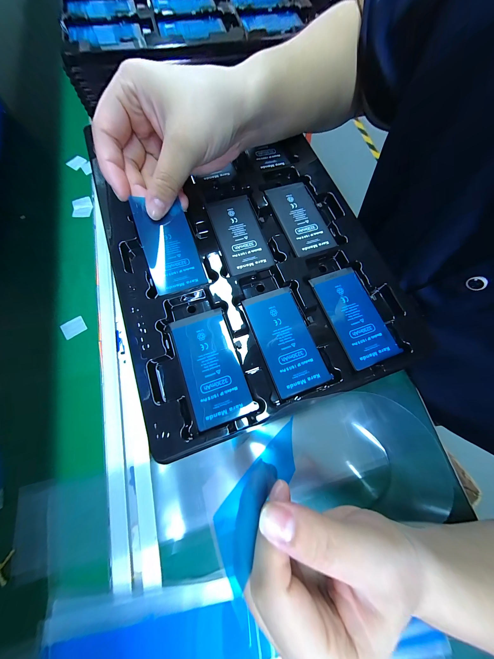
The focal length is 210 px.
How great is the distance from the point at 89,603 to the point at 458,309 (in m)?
0.394

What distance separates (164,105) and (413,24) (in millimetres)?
204

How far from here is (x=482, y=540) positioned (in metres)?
0.165

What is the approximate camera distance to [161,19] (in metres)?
0.273

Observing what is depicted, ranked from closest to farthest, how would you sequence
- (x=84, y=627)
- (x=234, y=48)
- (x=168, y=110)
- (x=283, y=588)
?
(x=283, y=588)
(x=168, y=110)
(x=84, y=627)
(x=234, y=48)

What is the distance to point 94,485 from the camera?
198 mm

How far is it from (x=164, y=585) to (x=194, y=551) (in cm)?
3.2

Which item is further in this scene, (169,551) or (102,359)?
(102,359)

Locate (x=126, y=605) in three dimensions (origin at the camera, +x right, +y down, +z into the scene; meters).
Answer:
(-0.099, 0.225, 0.170)

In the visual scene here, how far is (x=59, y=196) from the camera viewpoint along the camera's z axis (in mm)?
411

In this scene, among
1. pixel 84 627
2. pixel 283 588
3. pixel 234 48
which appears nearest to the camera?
pixel 283 588

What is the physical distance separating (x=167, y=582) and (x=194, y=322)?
0.729 ft

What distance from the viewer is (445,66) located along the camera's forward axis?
143mm

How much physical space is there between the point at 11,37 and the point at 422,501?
1.887 meters

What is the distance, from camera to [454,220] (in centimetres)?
16.2

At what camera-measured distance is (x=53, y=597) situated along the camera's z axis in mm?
171

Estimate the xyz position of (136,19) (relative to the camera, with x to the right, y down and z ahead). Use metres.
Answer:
(-0.142, -0.401, 0.269)

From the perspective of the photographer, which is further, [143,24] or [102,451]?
[143,24]

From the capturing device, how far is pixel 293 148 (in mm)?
229

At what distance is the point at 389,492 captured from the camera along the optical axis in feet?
0.665

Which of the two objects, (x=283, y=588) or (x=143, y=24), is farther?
(x=143, y=24)

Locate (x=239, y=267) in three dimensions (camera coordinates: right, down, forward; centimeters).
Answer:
(-0.6, -5.5, 18.6)

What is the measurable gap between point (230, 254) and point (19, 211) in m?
0.381
